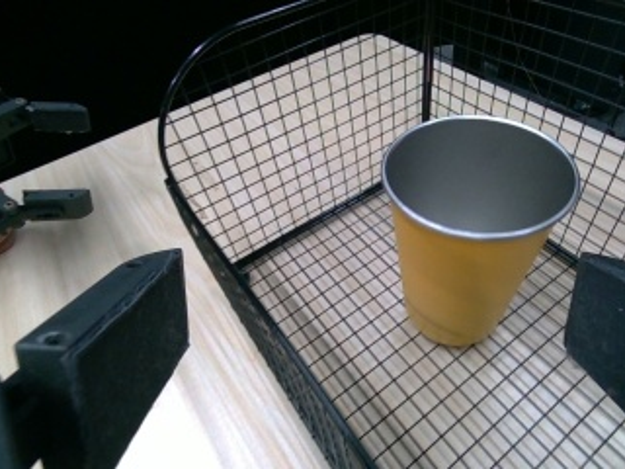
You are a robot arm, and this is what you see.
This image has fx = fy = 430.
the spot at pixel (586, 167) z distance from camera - 35.1cm
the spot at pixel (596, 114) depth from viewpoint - 138.7cm
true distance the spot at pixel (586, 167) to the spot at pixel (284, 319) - 28.6cm
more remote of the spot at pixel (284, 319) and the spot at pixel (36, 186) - the spot at pixel (36, 186)
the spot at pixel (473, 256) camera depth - 17.1cm
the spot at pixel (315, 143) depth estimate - 42.9cm
